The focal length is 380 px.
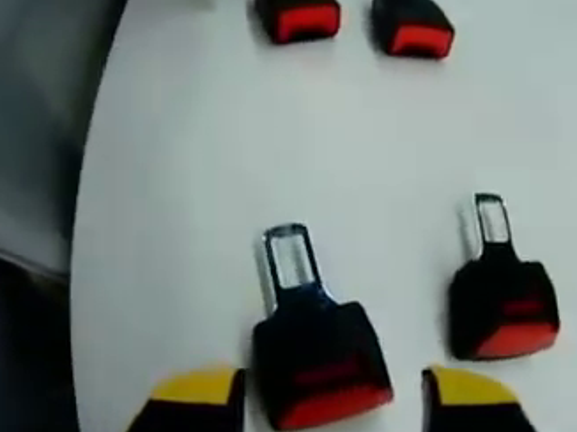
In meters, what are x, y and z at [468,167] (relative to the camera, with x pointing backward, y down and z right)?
(-0.204, -0.029, 0.107)

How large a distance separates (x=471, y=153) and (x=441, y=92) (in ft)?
0.169

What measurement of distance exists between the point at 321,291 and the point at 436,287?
60 mm

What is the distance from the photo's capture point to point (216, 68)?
229 millimetres

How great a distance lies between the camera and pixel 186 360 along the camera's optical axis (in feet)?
0.497

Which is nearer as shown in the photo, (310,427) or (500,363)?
(310,427)

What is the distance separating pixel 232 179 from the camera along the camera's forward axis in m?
0.192

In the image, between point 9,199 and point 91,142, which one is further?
point 91,142

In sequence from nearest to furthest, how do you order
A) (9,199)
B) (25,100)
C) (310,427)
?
(310,427)
(9,199)
(25,100)

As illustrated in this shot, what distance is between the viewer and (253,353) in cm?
15.5

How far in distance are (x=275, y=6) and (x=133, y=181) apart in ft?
0.467

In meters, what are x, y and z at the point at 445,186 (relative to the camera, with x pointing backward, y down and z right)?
(-0.197, -0.016, 0.088)

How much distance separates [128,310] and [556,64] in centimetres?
39.4

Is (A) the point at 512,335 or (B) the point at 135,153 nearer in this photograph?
(A) the point at 512,335

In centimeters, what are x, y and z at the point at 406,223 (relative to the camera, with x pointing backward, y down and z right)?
(-18.6, 0.4, 6.0)

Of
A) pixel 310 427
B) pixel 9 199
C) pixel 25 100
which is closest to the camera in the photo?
pixel 310 427

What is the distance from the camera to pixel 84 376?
143 millimetres

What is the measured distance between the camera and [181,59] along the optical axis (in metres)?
0.232

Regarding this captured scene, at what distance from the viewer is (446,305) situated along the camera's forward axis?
0.549 ft

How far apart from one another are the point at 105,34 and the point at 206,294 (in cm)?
24.8

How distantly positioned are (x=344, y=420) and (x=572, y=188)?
211mm

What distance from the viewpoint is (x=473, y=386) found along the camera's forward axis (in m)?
0.084

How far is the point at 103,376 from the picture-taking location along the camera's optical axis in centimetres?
14.4
